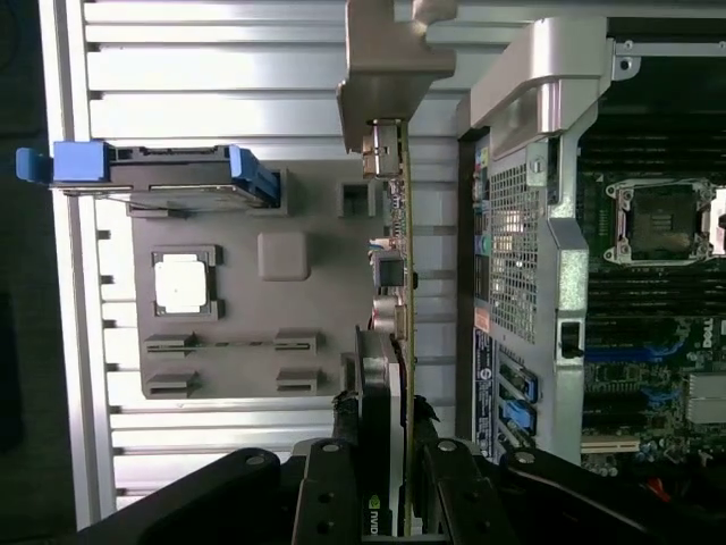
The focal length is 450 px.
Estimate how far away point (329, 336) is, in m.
0.402
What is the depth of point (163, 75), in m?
0.385
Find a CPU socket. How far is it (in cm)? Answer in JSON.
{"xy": [664, 226], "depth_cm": 38.7}
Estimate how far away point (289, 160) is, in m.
0.392
